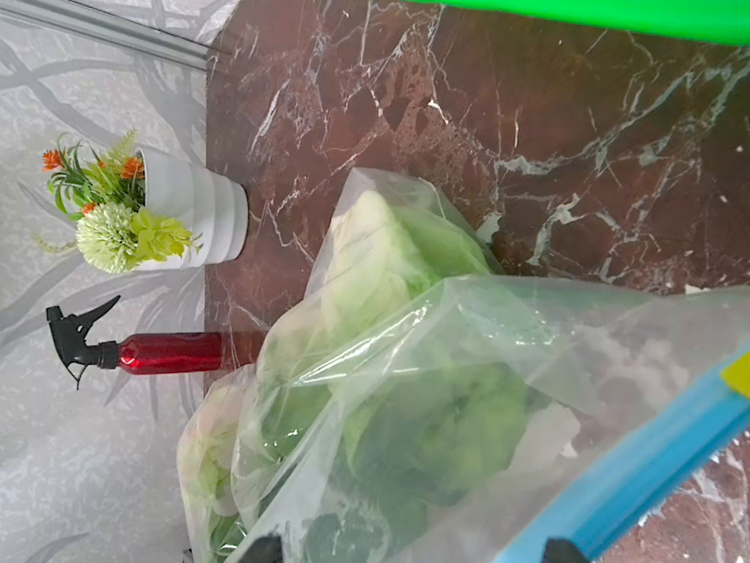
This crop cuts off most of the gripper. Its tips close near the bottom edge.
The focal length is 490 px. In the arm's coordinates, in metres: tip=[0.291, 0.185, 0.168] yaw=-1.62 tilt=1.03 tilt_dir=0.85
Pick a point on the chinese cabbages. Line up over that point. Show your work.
Chinese cabbages: pixel (388, 260)
Where the gripper would land: (735, 446)
Error right in the image ≈ -0.130 m
Error up in the image ≈ 0.074 m
Image right, in the arm's axes = (cos(yaw), sin(yaw)) = (cos(-1.62), sin(-1.62)) = (-0.049, -0.999)
Image up, in the arm's axes = (-sin(yaw), cos(yaw)) = (0.999, -0.049)
Move = error right × image right + error up × image up = -0.130 × (-0.049, -0.999) + 0.074 × (0.999, -0.049) = (0.080, 0.126) m
Goal = tip + move = (0.291, 0.185) + (0.080, 0.126) = (0.371, 0.311) m
Distance to move = √(0.080² + 0.126²) = 0.149 m
Lined up before the move (within 0.02 m)? 0.149 ≥ 0.02, so no
